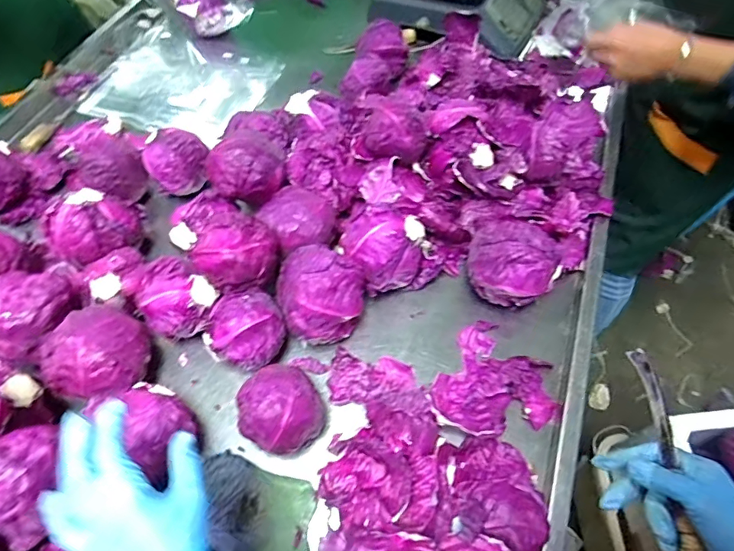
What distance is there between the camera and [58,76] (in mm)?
948

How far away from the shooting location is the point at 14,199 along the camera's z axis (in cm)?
76.9

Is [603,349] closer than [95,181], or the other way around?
[95,181]

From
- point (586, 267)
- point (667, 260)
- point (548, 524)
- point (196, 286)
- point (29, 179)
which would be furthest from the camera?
point (667, 260)

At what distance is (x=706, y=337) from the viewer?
141.0 centimetres

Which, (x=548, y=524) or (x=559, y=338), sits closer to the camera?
(x=548, y=524)

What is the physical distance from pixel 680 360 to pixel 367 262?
4.086ft

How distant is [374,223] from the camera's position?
61.9 centimetres

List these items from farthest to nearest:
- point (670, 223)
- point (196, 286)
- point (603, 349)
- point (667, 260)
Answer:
point (667, 260), point (603, 349), point (670, 223), point (196, 286)

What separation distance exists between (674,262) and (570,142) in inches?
43.73

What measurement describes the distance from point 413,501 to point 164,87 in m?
0.886

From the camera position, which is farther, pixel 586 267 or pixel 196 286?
pixel 586 267

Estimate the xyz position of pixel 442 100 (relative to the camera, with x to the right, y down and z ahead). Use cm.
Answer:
(12.1, -28.1, 74.7)

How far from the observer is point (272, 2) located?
1.066 meters

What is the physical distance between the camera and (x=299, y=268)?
23.06 inches

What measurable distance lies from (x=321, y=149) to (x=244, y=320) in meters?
0.307

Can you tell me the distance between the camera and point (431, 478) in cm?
52.1

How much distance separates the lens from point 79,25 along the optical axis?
3.467ft

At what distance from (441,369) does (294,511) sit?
10.01 inches

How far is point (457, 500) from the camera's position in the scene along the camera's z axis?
1.687 feet

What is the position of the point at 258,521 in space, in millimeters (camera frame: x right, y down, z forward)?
(-125, 282, 520)

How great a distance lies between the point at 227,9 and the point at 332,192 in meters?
0.521

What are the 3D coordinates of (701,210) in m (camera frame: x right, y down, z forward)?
(0.679, -0.131, 0.941)
